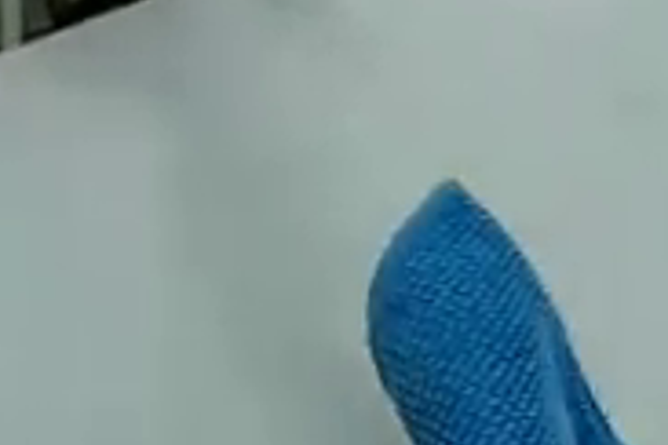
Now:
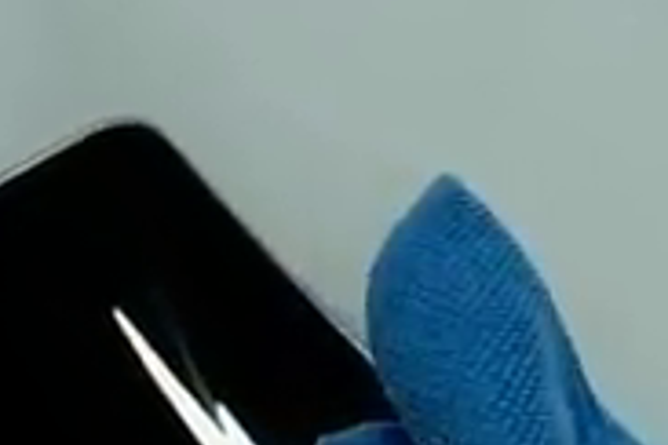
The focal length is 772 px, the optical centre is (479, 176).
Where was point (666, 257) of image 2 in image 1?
out of view
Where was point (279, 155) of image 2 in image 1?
out of view
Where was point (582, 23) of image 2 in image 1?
out of view
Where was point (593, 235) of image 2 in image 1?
out of view
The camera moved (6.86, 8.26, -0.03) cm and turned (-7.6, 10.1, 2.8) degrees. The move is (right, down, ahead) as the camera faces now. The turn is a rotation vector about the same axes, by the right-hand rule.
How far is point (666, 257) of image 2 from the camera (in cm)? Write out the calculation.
In image 1: out of view, so can't triangulate
Depth by eye ≈ 18.4 cm
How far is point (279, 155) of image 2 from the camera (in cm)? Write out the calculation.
In image 1: out of view, so can't triangulate
Depth by eye ≈ 20.7 cm
